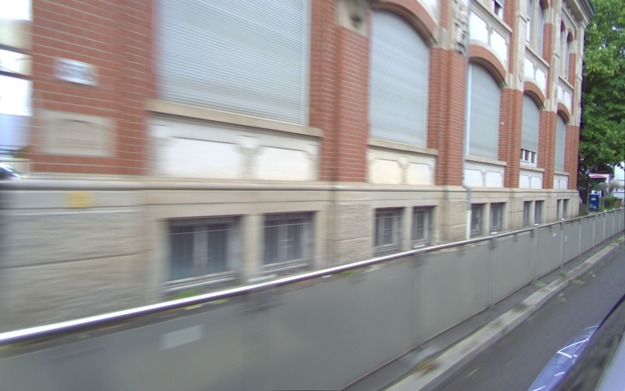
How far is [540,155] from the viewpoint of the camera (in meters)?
13.5

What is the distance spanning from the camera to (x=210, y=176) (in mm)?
4107

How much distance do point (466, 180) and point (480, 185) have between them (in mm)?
759

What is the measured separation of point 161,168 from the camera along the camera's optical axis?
147 inches

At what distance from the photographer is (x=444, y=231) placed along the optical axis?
767cm

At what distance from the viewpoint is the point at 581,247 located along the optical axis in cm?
718

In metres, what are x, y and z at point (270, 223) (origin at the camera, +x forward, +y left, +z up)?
(4.80, 0.57, -0.45)

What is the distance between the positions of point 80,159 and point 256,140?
2.10 metres

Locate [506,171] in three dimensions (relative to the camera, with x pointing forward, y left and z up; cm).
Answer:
(1065, -654, 64)

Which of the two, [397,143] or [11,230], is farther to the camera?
[397,143]

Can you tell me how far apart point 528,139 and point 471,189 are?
6301mm

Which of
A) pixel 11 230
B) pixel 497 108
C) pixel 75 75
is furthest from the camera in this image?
pixel 497 108

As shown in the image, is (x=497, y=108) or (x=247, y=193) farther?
(x=497, y=108)

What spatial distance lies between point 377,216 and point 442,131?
3.03 metres

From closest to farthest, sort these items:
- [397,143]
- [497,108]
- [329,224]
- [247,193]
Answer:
[247,193], [329,224], [397,143], [497,108]

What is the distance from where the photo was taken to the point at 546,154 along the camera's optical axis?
44.1 ft

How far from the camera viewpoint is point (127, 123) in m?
3.41

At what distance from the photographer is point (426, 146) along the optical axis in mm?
7262

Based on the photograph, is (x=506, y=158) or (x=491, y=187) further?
(x=506, y=158)

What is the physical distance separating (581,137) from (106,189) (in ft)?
73.5

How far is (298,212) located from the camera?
5034 mm

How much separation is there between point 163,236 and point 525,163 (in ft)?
40.9

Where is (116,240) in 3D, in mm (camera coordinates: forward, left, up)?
(3153, 1877, -455)
